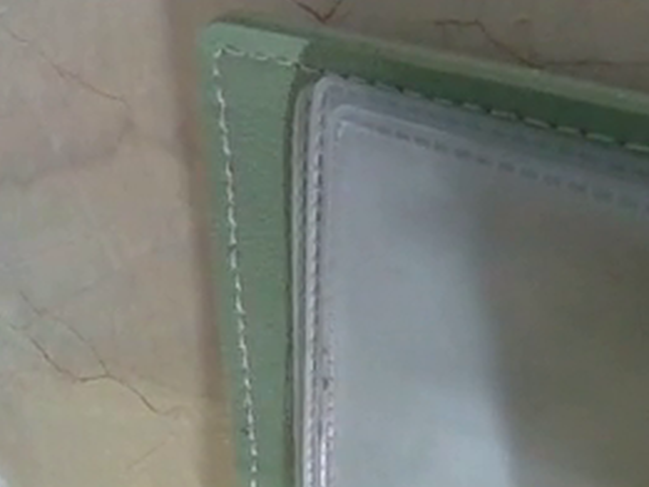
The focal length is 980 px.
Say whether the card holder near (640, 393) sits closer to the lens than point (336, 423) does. Yes.
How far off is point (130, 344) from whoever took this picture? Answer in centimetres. Depth: 15.2 centimetres.
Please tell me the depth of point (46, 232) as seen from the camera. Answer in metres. That's 0.157 metres.
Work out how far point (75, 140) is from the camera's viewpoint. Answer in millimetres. 143 millimetres or so.
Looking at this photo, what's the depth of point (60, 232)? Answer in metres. That's 0.154 metres.
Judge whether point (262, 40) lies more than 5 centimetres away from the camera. Yes.
